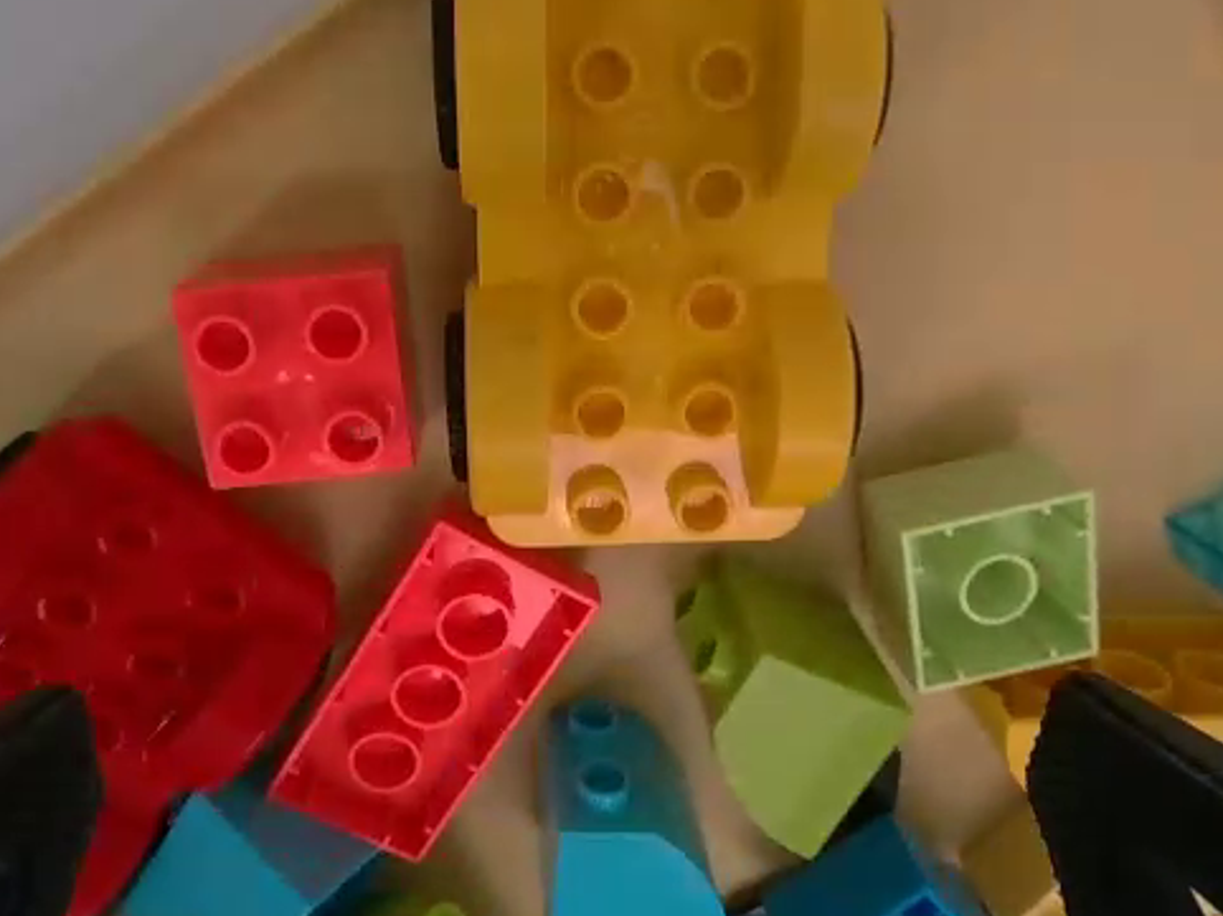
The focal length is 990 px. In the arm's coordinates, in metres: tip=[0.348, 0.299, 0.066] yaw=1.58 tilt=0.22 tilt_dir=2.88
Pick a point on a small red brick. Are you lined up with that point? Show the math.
Small red brick: at (295, 369)
Going straight down, the gripper lands at: (546, 510)
Error right in the image ≈ -0.038 m
Error up in the image ≈ 0.020 m
Image right, in the arm's axes = (cos(yaw), sin(yaw)) = (cos(1.58), sin(1.58)) = (-0.009, 1.000)
Image up, in the arm's axes = (-sin(yaw), cos(yaw)) = (-1.000, -0.009)
Move = error right × image right + error up × image up = -0.038 × (-0.009, 1.000) + 0.020 × (-1.000, -0.009) = (-0.020, -0.038) m
Target = tip + move = (0.348, 0.299) + (-0.020, -0.038) = (0.328, 0.261) m
Length of the move = √((-0.020)² + (-0.038)²) = 0.043 m
Lined up (within 0.02 m)? 0.043 ≥ 0.02, so no
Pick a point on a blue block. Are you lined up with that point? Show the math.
Blue block: at (886, 902)
Going straight down, the gripper lands at: (546, 510)
Error right in the image ≈ 0.063 m
Error up in the image ≈ -0.084 m
Image right, in the arm's axes = (cos(yaw), sin(yaw)) = (cos(1.58), sin(1.58)) = (-0.009, 1.000)
Image up, in the arm's axes = (-sin(yaw), cos(yaw)) = (-1.000, -0.009)
Move = error right × image right + error up × image up = 0.063 × (-0.009, 1.000) + (-0.084) × (-1.000, -0.009) = (0.083, 0.064) m
Target = tip + move = (0.348, 0.299) + (0.083, 0.064) = (0.431, 0.363) m
Length of the move = √(0.083² + 0.064²) = 0.105 m
Lined up (within 0.02 m)? 0.105 ≥ 0.02, so no
